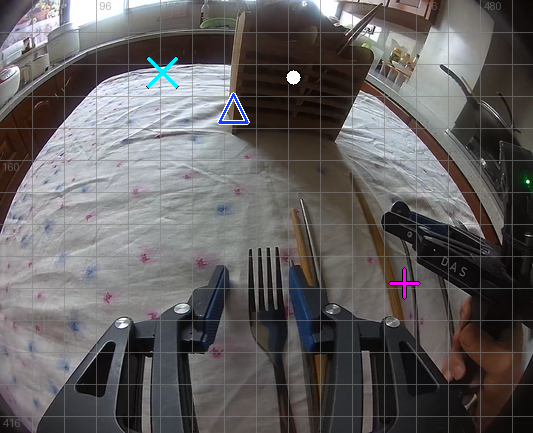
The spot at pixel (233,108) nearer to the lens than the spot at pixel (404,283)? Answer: No.
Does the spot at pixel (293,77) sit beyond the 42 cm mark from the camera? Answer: No.
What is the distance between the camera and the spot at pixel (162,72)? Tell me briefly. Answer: Looks like 32.9 cm.
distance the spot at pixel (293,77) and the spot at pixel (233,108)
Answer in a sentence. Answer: It's about 7.3 cm.
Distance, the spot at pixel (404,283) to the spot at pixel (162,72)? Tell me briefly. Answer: ~53.7 cm
